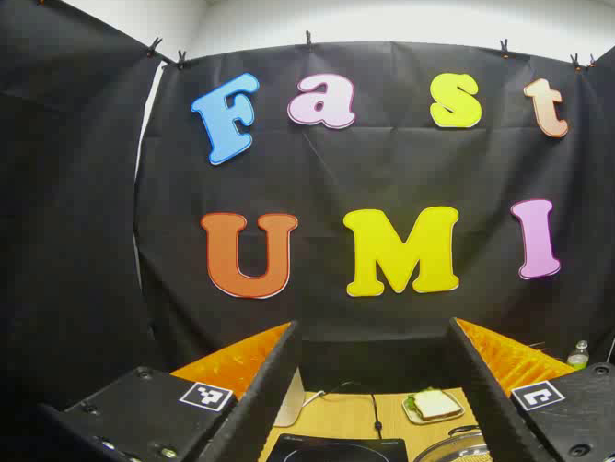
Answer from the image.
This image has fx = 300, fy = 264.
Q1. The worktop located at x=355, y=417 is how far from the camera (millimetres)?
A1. 633 mm

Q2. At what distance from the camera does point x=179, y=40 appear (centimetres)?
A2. 140.3 cm

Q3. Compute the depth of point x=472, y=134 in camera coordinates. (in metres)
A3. 0.791 m

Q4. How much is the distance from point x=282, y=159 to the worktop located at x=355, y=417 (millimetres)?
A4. 866 mm

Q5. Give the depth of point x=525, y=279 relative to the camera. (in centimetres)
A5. 72.5 cm

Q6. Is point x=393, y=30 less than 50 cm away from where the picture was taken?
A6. nope

